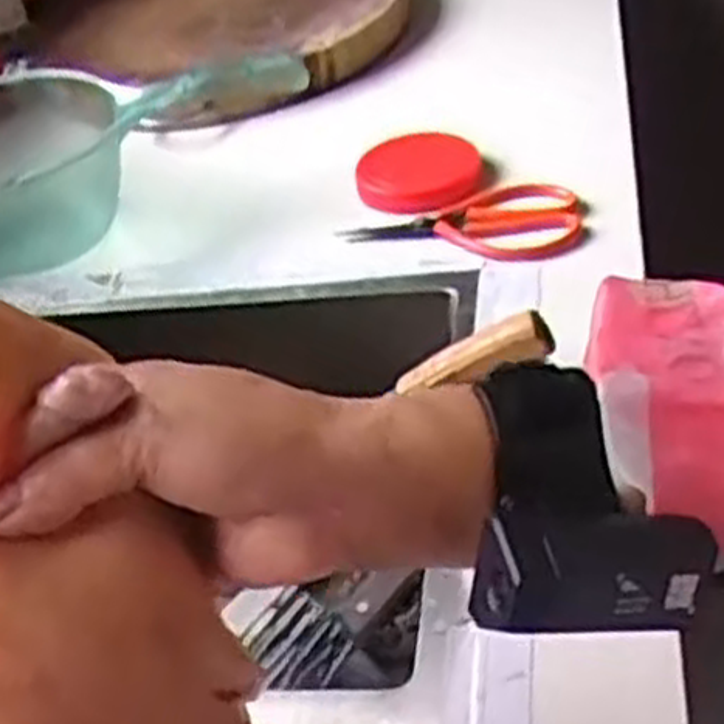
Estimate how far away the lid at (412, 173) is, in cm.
81.2
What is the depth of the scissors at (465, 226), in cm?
76.8
